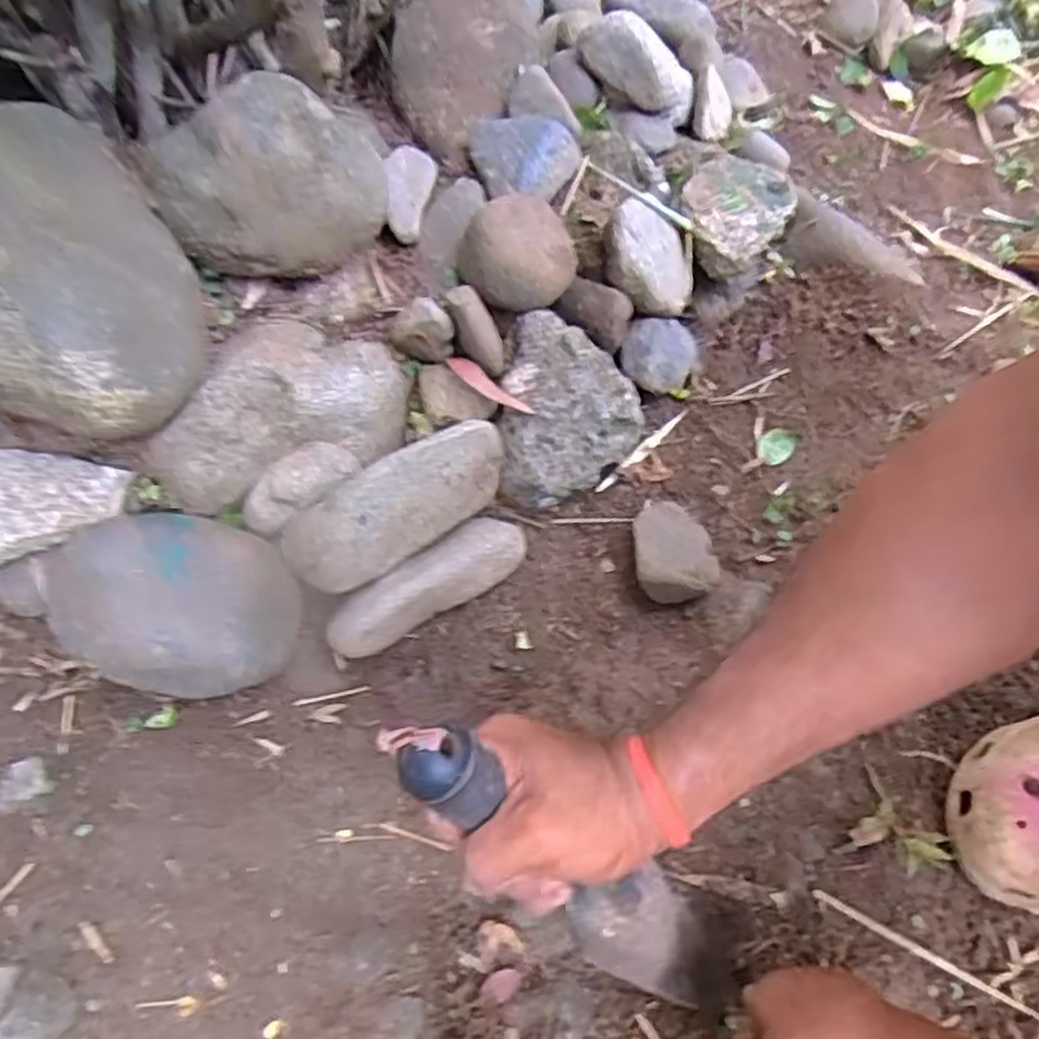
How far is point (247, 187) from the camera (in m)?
0.512
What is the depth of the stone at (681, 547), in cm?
57.8
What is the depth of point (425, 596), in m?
0.536
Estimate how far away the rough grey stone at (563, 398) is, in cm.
59.3
